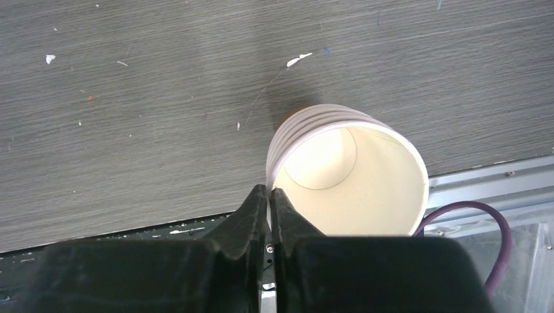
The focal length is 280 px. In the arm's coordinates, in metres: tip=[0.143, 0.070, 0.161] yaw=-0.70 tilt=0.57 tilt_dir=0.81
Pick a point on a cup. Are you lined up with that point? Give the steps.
Cup: at (345, 165)
Spot straight below the gripper: (263, 133)
Error right in the picture ≈ 0.060 m
Error up in the picture ≈ -0.007 m
Picture right, in the arm's axes = (cos(yaw), sin(yaw)) = (cos(-0.70), sin(-0.70)) = (0.765, -0.644)
Picture up, in the arm's axes = (-sin(yaw), cos(yaw)) = (0.644, 0.765)
Move = error right × picture right + error up × picture up = 0.060 × (0.765, -0.644) + (-0.007) × (0.644, 0.765) = (0.041, -0.044) m
Target = tip + move = (0.143, 0.070) + (0.041, -0.044) = (0.184, 0.026) m
Distance to move = √(0.041² + (-0.044)²) = 0.060 m
Lined up (within 0.02 m)? 0.060 ≥ 0.02, so no
